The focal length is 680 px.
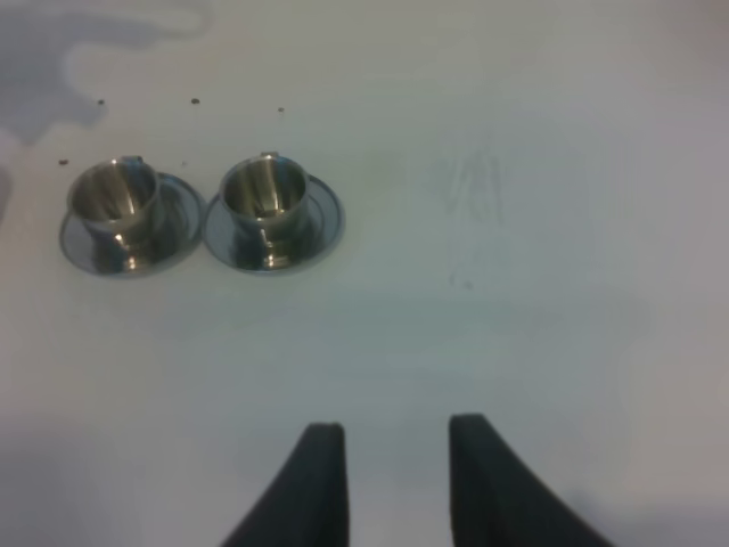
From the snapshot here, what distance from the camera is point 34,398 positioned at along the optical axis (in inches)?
14.97

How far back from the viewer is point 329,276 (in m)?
0.420

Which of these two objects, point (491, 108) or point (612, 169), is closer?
point (612, 169)

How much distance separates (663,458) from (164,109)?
0.419 meters

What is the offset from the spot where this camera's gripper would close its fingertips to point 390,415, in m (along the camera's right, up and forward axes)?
(0.010, -0.041, 0.239)

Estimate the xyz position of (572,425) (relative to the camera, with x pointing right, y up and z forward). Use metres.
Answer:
(0.106, -0.074, 0.348)

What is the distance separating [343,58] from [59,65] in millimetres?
238

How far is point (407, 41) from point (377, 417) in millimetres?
345

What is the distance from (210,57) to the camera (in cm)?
57.4

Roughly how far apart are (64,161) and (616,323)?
39.3cm

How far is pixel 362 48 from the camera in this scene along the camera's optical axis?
0.570 m

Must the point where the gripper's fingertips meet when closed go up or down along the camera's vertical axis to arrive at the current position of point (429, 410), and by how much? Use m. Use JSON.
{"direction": "down", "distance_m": 0.039}

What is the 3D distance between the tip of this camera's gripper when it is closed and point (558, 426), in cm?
25.2

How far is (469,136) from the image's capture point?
0.493 m

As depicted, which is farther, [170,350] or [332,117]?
[332,117]

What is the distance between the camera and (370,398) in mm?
366

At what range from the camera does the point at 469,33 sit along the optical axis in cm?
57.3

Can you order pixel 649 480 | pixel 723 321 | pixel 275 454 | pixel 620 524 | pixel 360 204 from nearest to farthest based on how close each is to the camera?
pixel 620 524 < pixel 275 454 < pixel 649 480 < pixel 723 321 < pixel 360 204

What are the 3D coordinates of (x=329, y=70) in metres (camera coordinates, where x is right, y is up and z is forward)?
(-0.026, 0.167, 0.554)

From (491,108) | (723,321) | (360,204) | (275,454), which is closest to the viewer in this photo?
(275,454)

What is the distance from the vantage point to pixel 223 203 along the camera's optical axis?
40.3 cm

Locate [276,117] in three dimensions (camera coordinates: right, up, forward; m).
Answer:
(-0.065, 0.121, 0.520)

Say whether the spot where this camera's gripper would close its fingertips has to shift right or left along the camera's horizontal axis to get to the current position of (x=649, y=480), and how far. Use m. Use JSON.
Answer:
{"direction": "right", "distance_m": 0.132}

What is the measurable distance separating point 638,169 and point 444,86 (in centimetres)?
15.8

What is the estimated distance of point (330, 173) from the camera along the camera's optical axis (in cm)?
47.8

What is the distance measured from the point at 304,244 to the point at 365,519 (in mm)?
174
